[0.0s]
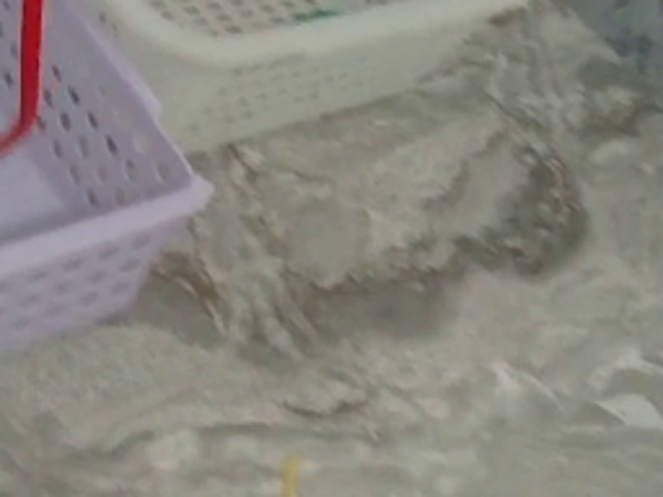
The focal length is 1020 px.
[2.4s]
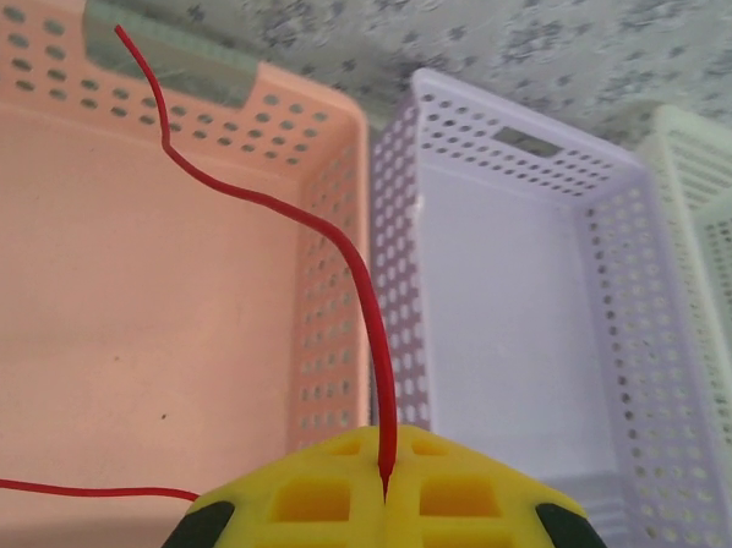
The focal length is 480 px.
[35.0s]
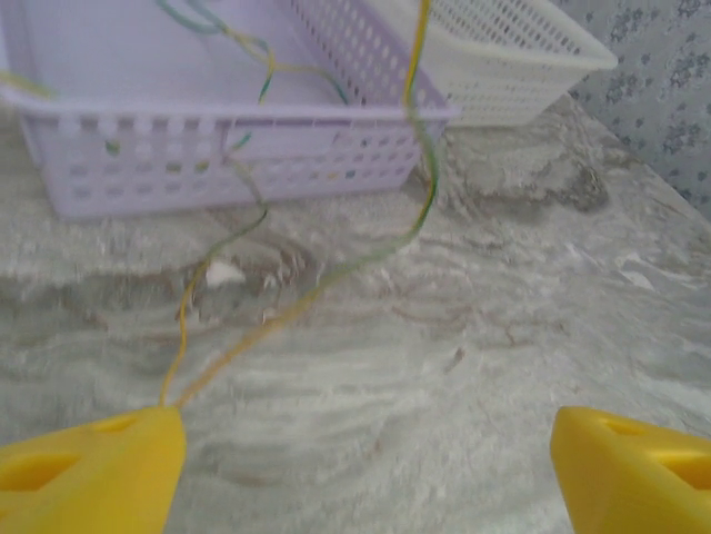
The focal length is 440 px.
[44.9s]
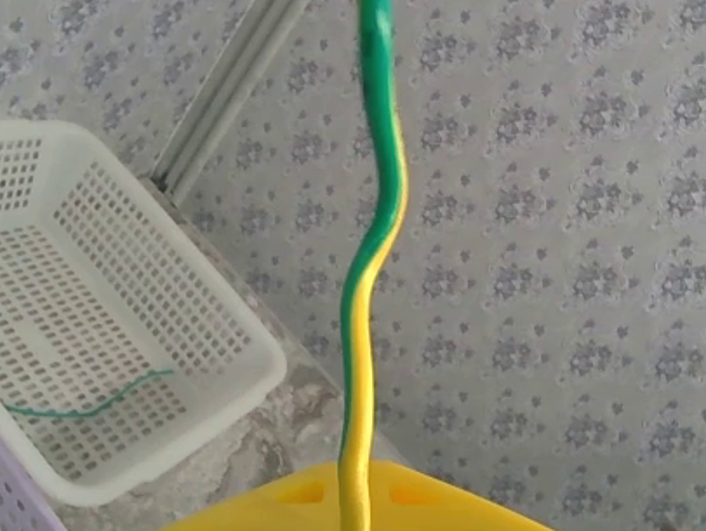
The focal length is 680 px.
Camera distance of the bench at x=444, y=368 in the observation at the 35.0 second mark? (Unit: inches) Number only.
10.3
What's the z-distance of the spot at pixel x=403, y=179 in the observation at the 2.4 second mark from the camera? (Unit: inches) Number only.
11.9
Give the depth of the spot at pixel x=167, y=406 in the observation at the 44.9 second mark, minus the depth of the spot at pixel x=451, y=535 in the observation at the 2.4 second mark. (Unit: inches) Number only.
23.2
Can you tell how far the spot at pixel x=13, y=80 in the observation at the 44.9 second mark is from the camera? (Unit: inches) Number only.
23.8
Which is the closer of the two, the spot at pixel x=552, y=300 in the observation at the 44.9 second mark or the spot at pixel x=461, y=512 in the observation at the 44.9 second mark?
spot at pixel x=461, y=512 in the observation at the 44.9 second mark
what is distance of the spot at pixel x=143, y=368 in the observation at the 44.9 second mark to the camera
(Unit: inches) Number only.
26.0
